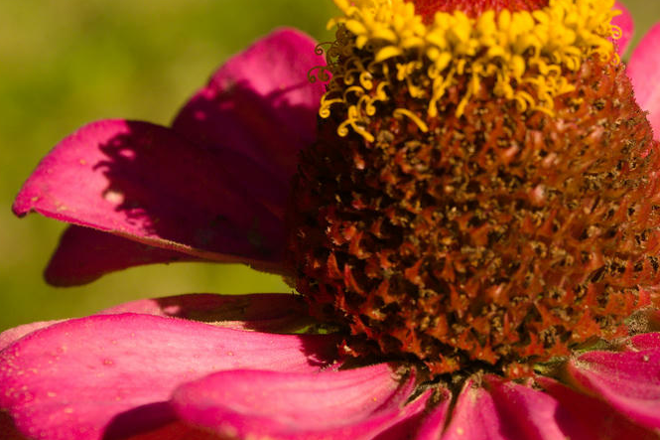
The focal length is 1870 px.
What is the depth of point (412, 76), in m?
0.175
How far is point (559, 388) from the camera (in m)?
0.172
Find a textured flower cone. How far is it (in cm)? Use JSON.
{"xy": [481, 172], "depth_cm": 17.3}
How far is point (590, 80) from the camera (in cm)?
17.9
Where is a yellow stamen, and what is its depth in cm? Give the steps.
Location: (460, 35)
Opposite edges: (331, 47), (614, 8)
Span in the image = sqrt((614 - 331)^2 + (47 - 8)^2) = 286 px
Physical span: about 2.7 cm
Depth = focal length * physical span / span in the image = 1870 * 2.7 / 286 = 17.7 cm
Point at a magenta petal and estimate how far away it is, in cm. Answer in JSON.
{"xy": [124, 372], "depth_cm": 16.4}
